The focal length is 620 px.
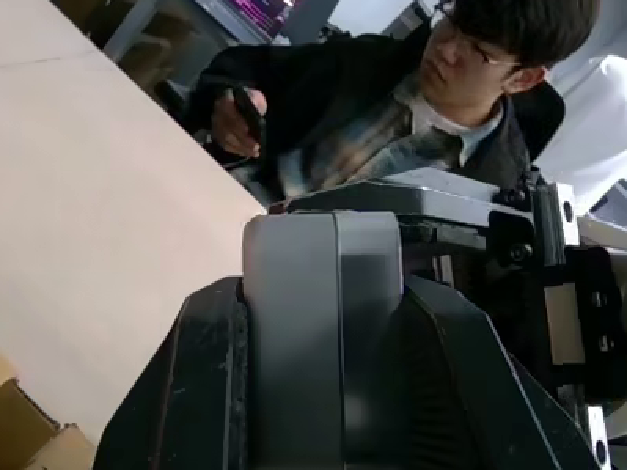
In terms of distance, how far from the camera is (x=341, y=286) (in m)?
0.090

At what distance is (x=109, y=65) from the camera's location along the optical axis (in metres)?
0.627

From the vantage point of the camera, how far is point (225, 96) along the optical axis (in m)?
0.914

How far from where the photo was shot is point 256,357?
8.6 cm

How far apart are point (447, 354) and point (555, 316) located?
0.093 meters

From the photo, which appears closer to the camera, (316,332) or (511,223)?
(316,332)

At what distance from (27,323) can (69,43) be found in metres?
0.388

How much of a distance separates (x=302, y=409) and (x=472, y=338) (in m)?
0.024

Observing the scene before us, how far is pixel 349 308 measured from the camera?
0.291ft

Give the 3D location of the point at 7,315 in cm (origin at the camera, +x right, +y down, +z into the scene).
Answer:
(-14.3, 3.8, 27.9)

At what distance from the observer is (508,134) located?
101.2 cm

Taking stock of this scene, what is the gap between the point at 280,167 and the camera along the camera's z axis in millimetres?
1013

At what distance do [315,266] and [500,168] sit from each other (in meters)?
0.963

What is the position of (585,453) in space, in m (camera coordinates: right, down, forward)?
(0.028, 0.022, 0.065)

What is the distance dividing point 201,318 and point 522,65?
36.57 inches

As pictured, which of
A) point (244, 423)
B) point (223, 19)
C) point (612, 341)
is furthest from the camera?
point (223, 19)

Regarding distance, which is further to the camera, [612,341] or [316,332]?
[612,341]

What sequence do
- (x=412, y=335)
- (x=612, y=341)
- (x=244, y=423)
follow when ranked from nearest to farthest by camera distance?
(x=244, y=423), (x=412, y=335), (x=612, y=341)

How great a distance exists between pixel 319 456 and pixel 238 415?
22 millimetres

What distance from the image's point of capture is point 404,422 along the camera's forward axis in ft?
0.279

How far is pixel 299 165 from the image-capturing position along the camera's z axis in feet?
3.320

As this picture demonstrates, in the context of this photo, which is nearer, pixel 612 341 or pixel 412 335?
pixel 412 335

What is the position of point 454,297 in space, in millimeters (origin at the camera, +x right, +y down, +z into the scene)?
(20, 9, 90)
